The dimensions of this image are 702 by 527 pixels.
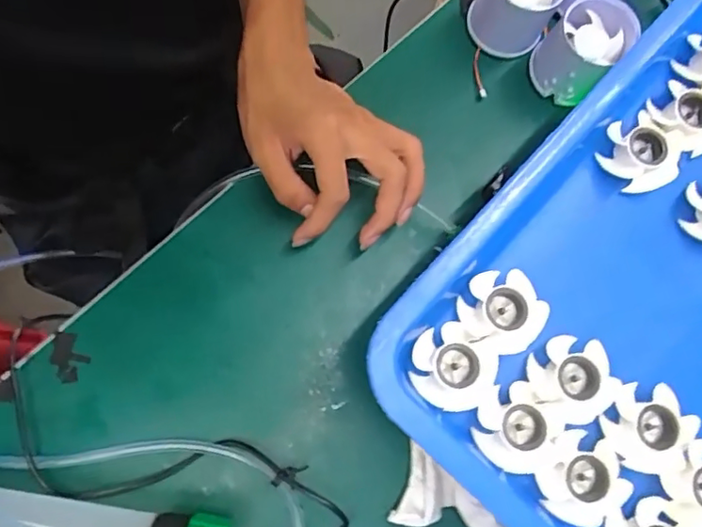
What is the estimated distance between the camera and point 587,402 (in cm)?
30.7

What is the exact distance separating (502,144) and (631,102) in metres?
0.089

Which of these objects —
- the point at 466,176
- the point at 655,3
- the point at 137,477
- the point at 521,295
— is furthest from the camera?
the point at 655,3

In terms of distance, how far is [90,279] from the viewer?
0.505 m

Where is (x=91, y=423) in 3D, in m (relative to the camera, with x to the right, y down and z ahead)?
(-0.162, 0.100, 0.359)

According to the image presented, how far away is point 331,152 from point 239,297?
0.117 metres

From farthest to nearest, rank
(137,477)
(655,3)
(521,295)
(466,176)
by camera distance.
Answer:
(655,3), (466,176), (137,477), (521,295)

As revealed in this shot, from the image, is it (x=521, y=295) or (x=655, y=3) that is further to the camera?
(x=655, y=3)

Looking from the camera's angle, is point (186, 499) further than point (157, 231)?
No

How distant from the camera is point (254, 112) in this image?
1.224 ft

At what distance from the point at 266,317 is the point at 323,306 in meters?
0.038

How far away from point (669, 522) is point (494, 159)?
9.54 inches

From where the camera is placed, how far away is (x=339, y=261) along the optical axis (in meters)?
0.398

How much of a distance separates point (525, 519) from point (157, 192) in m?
0.372

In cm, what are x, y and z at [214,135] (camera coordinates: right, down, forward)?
(-11.7, -10.9, 49.7)

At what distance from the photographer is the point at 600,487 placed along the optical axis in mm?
301

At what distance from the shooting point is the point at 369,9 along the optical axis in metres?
1.083

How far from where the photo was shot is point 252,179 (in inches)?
16.01

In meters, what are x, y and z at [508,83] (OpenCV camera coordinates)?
(0.115, -0.131, 0.435)

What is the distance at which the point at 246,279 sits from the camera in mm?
395

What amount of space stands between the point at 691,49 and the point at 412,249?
20.8cm

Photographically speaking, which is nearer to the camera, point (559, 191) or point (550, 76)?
point (559, 191)

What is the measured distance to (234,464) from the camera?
13.99 inches
